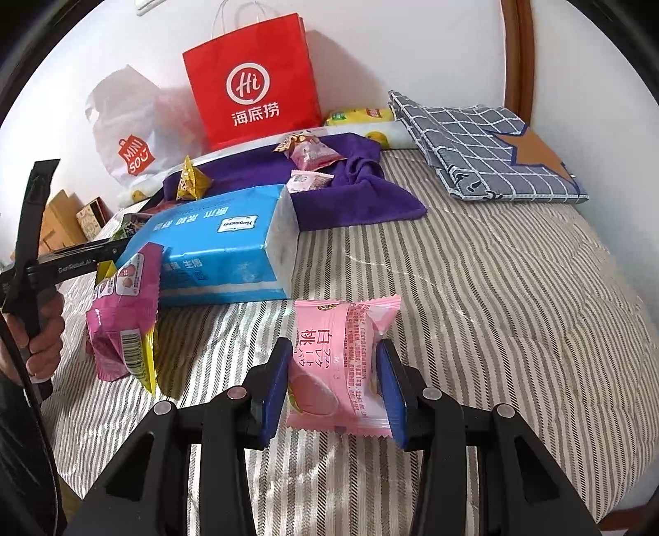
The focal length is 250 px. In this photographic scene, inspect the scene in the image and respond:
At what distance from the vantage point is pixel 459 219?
227 mm

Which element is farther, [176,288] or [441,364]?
[176,288]

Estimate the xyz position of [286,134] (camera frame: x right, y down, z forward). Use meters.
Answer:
(-0.081, -0.247, 0.373)

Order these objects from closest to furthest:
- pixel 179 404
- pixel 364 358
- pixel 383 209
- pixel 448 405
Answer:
pixel 448 405 → pixel 364 358 → pixel 179 404 → pixel 383 209

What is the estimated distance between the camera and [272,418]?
75 mm

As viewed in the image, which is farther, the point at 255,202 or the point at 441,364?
the point at 255,202

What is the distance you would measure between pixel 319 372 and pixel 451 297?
11.6 centimetres

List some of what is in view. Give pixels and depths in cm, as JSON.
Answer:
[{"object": "pink bag", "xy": [123, 313], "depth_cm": 11.9}, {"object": "pink peach packet", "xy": [338, 363], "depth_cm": 9.7}, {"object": "blue tissue pack", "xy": [214, 243], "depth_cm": 14.9}]

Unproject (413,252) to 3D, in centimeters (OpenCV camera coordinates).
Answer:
(6.5, -2.3, 20.1)

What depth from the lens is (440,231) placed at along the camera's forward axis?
0.710ft

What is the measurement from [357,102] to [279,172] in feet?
0.936

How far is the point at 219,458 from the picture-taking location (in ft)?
0.159

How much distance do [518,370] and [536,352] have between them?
0.022 m

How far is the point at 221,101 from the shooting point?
0.352 m

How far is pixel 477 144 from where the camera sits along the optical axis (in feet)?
0.987

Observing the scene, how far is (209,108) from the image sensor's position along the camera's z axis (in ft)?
1.178

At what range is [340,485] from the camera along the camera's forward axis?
3.84 inches

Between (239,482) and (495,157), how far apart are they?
0.408m
